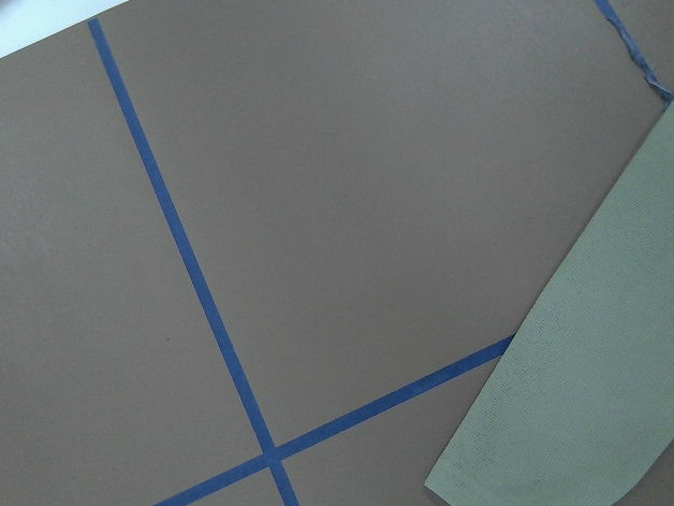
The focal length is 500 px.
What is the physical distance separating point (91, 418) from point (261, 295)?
0.16 m

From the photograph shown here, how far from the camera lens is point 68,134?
0.42 metres

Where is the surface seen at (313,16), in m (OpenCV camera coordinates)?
(-0.020, -0.202, 0.428)

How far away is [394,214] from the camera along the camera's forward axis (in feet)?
1.30

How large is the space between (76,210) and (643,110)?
46.8 centimetres

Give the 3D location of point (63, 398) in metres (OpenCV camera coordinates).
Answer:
(-0.210, 0.112, 0.383)

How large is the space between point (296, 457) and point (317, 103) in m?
0.28

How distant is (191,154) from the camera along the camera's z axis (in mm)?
412

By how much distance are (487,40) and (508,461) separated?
0.33 m

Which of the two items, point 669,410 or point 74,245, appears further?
point 74,245

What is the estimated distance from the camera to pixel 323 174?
1.328ft

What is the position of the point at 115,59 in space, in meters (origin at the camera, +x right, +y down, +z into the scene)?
(-0.190, -0.166, 0.429)

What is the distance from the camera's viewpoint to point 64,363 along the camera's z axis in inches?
15.25

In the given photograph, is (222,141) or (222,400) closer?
(222,400)

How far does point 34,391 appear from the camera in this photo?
38.5 cm

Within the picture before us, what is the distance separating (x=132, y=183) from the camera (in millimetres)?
410

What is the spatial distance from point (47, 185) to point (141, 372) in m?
0.17

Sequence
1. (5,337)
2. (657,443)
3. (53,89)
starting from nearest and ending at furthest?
(657,443), (5,337), (53,89)

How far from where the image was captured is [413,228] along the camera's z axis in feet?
1.29

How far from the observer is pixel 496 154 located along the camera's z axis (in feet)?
1.32

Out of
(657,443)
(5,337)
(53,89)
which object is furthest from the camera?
(53,89)

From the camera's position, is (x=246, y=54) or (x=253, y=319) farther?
(x=246, y=54)

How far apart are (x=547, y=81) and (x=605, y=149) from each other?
73 mm
